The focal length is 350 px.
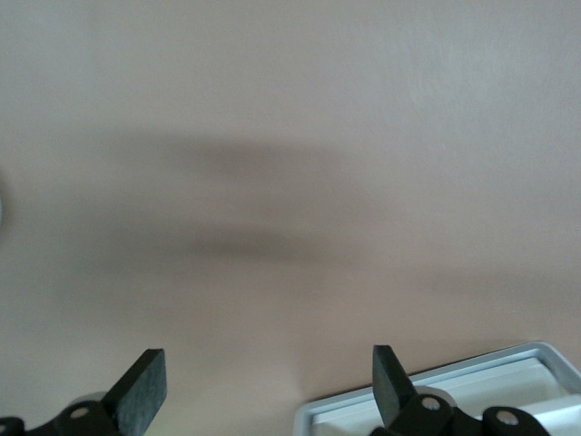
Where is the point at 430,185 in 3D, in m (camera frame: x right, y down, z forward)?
(0.127, -0.033, 0.323)

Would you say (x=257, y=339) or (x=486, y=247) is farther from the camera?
(x=257, y=339)

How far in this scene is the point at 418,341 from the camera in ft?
1.24

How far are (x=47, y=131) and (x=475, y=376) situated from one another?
0.49 metres

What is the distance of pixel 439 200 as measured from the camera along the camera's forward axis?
32.7cm

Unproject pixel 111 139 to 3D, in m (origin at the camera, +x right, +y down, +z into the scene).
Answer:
(-0.176, -0.080, 0.338)

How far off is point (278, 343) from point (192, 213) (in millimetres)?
173

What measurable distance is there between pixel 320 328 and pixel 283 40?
285 millimetres

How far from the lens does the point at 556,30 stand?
0.905ft

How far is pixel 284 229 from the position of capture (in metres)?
0.35

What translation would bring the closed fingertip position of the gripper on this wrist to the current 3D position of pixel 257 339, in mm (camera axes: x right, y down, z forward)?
(-30, 70, 231)

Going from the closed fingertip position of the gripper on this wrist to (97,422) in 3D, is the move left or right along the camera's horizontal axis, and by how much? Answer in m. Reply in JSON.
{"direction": "left", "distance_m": 0.045}

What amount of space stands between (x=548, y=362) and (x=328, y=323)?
216mm

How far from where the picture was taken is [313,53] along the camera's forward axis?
0.30m

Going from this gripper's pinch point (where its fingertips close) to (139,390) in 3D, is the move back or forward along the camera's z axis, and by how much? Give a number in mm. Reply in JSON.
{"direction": "back", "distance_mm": 40}

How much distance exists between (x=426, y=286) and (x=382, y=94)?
0.632 ft

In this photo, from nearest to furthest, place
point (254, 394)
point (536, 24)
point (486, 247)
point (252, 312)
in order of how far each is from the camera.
point (536, 24)
point (486, 247)
point (252, 312)
point (254, 394)

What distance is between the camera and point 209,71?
12.19 inches

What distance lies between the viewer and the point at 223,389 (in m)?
0.42

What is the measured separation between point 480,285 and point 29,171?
0.47m

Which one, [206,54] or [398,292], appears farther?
[398,292]

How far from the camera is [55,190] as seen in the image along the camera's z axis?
14.19 inches

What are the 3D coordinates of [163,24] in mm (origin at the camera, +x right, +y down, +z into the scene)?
(-112, -170, 300)

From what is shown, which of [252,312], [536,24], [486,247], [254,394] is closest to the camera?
[536,24]

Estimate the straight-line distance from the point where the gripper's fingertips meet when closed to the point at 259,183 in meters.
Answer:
0.20

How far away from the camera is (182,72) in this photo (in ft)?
1.02

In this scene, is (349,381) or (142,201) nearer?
(142,201)
